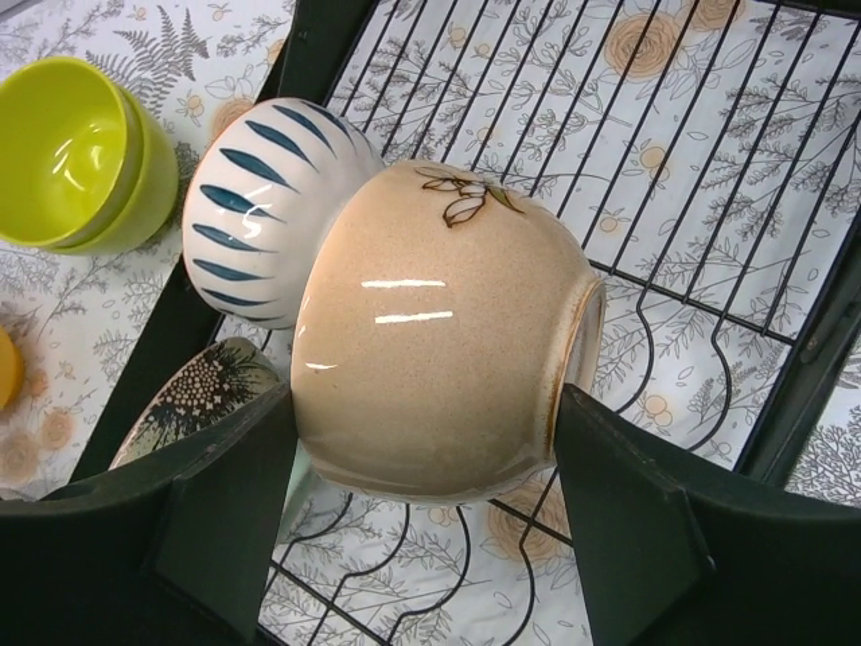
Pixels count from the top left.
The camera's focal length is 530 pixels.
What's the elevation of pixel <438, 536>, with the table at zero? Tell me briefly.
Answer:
It's 0.0 centimeters up.
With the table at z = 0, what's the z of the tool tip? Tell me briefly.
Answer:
I'd estimate 14.3 centimeters.
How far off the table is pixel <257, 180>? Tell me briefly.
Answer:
It's 11.5 centimeters up.
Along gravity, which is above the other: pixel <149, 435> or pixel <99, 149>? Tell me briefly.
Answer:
It's pixel <149, 435>.
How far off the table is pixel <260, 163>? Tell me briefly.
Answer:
It's 11.5 centimeters up.
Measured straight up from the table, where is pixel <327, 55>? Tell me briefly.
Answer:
It's 4.0 centimeters up.
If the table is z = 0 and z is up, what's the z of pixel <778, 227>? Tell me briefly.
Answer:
It's 0.0 centimeters up.
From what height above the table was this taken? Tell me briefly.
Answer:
The camera is at 28.7 centimeters.
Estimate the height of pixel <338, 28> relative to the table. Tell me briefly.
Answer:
It's 4.2 centimeters up.
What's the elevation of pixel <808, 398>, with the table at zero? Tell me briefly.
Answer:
Its height is 6.5 centimeters.
